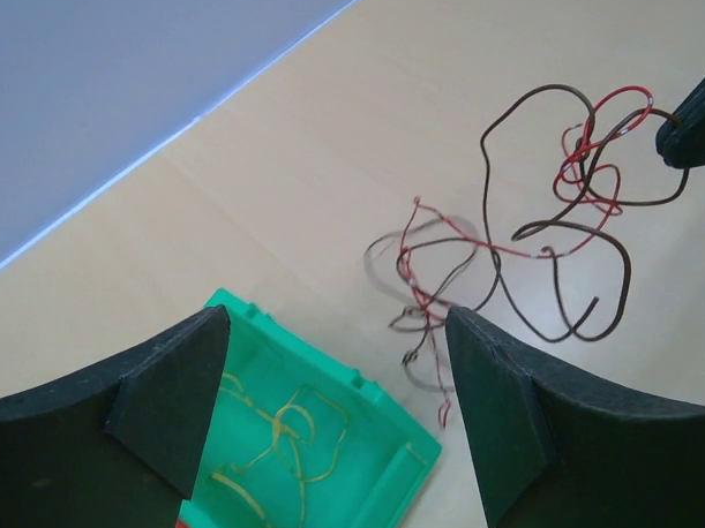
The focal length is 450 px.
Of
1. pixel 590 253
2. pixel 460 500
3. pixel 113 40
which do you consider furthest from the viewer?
pixel 113 40

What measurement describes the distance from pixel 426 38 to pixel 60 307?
50.0 cm

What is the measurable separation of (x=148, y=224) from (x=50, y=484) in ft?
1.473

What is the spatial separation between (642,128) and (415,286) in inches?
10.46

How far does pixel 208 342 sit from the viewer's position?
5.12 inches

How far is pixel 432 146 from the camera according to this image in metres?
0.453

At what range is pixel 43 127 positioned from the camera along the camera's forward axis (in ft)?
1.463

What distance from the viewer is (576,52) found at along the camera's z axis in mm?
484

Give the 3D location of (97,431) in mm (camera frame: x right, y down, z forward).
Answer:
(-43, 28, 75)

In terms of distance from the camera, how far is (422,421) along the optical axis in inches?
12.67

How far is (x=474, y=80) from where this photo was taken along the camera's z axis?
492mm

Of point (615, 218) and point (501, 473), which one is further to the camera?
point (615, 218)

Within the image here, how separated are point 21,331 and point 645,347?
54.1cm

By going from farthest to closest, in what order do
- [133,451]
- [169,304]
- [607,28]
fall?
[607,28] > [169,304] > [133,451]

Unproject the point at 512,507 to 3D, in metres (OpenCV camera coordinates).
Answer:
(0.032, 0.049, 0.090)

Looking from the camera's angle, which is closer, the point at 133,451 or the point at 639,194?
the point at 133,451

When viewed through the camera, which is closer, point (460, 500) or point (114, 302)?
point (460, 500)

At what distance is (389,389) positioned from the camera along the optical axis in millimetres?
339

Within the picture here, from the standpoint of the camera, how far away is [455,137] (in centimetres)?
45.4

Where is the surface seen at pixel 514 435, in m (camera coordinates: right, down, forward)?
(0.032, 0.034, 0.090)

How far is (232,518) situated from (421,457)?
0.141 m

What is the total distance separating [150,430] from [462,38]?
1.833 feet

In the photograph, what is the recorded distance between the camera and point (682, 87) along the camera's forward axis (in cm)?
43.3
